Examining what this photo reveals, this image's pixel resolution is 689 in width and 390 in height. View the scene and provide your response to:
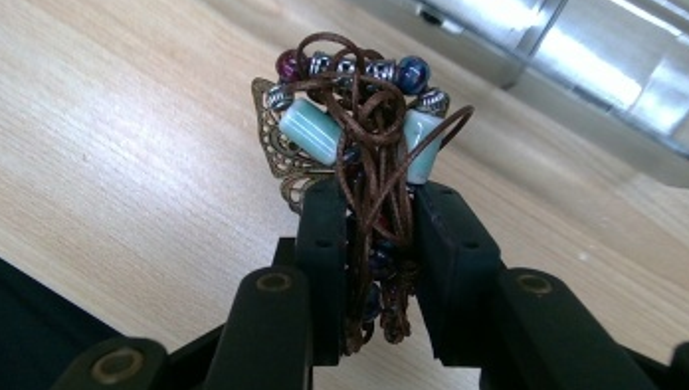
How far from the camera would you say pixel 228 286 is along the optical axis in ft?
0.53

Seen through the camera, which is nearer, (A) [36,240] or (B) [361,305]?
(B) [361,305]

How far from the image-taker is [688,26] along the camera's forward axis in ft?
0.47

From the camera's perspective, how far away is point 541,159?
0.496 feet

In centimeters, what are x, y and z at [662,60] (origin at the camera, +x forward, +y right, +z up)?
(14.5, 10.7, 4.5)

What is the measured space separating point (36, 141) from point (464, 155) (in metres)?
0.16

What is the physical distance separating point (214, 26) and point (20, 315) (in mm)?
138

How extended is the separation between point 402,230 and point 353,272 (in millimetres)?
14

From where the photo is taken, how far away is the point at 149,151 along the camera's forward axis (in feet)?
0.52

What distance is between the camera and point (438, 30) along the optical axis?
5.81 inches

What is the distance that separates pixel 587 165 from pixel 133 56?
16.7cm

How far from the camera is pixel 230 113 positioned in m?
0.16

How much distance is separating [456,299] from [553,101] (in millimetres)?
104

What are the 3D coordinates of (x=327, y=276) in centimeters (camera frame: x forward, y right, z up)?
(7.4, -0.3, -1.4)

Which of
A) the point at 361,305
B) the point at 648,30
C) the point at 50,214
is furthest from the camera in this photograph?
the point at 50,214

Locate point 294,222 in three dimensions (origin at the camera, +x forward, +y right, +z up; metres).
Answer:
(0.158, -0.019, -0.010)

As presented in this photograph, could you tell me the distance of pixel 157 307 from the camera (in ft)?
0.54

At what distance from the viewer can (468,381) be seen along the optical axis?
16.0 centimetres

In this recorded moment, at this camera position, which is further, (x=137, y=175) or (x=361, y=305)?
(x=137, y=175)

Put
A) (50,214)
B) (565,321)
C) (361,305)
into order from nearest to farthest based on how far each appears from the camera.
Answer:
(565,321) < (361,305) < (50,214)

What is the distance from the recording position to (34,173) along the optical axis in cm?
16.4
